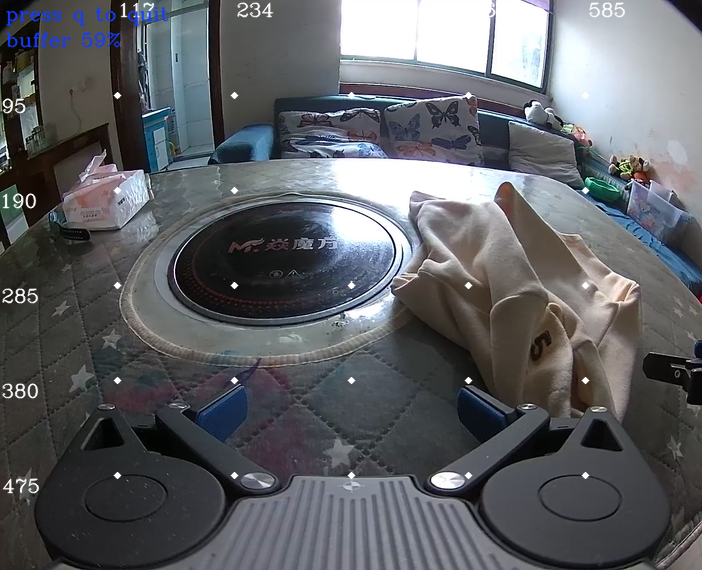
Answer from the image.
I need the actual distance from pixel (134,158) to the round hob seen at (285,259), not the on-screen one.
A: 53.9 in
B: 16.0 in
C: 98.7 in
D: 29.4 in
C
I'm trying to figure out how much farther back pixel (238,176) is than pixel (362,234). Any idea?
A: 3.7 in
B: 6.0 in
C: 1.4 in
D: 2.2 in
B
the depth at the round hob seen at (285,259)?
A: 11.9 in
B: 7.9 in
A
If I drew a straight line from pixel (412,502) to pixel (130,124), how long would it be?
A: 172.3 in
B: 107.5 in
B
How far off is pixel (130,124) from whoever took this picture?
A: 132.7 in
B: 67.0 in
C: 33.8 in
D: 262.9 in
B
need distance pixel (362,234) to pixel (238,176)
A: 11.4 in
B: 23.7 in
A
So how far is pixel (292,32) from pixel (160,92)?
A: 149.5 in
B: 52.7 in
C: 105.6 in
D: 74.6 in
C
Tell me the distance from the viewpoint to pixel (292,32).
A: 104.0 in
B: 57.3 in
B
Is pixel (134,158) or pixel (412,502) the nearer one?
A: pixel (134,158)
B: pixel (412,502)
B
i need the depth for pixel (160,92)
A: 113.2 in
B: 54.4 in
A
